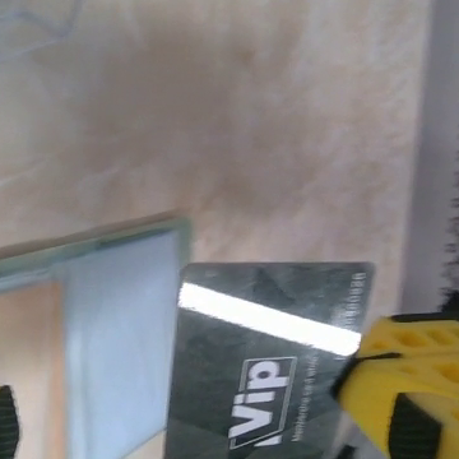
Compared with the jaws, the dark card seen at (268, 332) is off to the right.
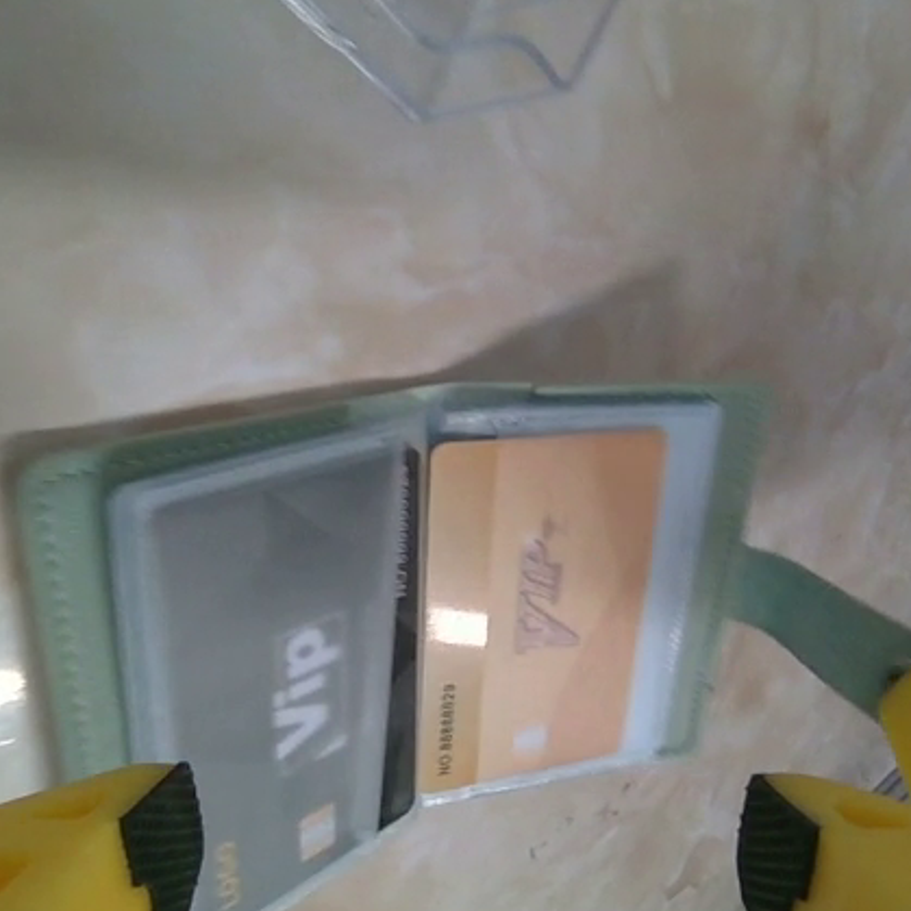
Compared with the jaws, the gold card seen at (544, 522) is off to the right.
